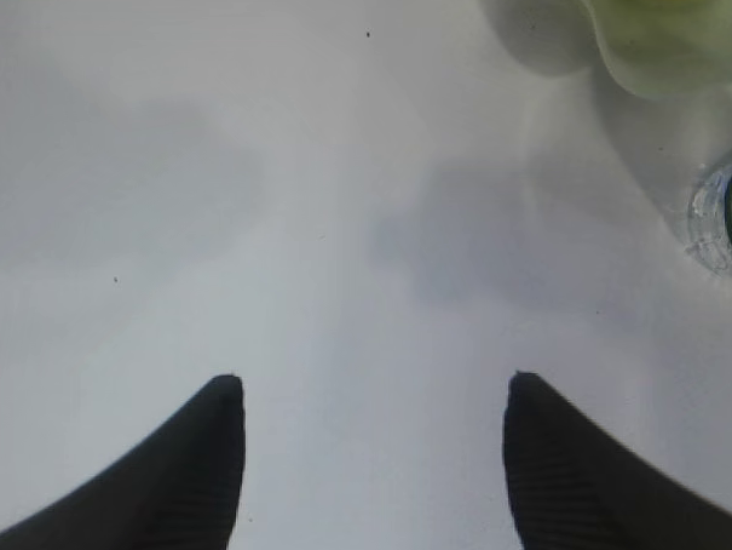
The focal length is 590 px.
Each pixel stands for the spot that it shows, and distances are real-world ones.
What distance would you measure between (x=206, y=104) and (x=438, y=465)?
0.591ft

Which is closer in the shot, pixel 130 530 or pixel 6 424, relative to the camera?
pixel 130 530

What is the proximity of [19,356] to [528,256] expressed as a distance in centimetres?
21.3

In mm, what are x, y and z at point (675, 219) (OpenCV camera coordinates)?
(136, -24, 263)

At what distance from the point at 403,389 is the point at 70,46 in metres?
0.200

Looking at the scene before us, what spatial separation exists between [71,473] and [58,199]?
11.0 centimetres

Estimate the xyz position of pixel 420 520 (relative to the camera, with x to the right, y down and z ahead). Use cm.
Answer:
(2.2, 10.1, 24.9)

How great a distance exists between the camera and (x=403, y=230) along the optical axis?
0.835 ft

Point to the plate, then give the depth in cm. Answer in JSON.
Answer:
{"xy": [653, 49], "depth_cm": 26.2}

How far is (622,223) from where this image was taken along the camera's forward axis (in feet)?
0.858

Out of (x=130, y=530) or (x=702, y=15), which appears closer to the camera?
(x=130, y=530)

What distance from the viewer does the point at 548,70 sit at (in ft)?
0.862

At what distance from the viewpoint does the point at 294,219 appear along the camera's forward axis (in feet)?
0.825

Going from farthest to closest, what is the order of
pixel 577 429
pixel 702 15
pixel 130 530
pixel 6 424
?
pixel 702 15 > pixel 6 424 > pixel 577 429 > pixel 130 530

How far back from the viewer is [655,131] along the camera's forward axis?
0.265m

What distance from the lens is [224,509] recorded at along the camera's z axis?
0.106 meters

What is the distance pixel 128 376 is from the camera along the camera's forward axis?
0.799 ft

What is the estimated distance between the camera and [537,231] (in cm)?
25.9
